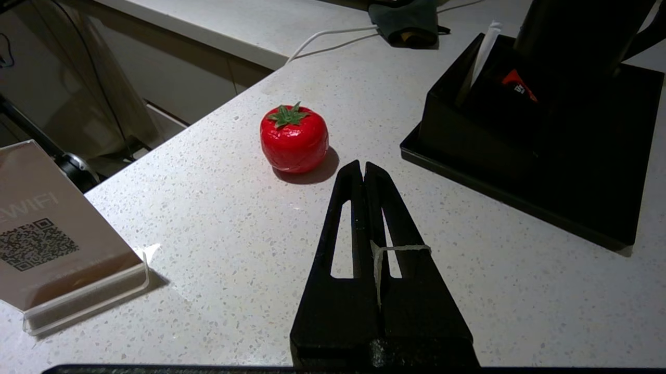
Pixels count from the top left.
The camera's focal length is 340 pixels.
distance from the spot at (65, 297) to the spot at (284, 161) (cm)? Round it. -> Approximately 23 cm.
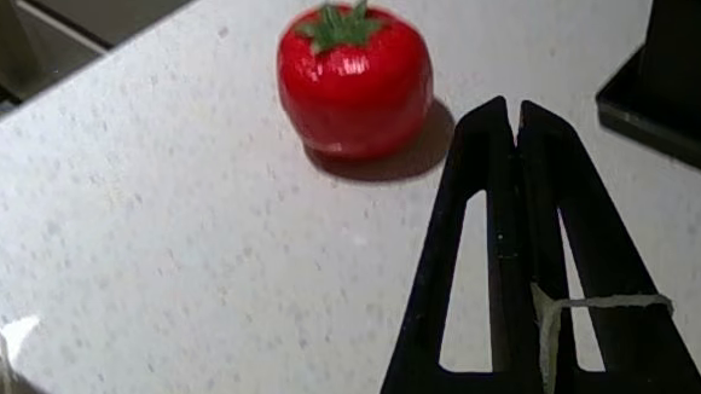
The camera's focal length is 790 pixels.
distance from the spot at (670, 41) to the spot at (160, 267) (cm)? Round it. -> Approximately 26 cm.
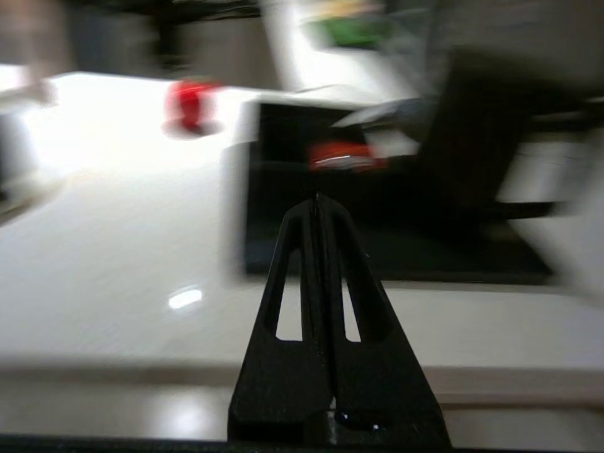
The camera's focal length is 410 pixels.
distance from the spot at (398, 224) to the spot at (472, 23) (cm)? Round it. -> Approximately 41 cm.
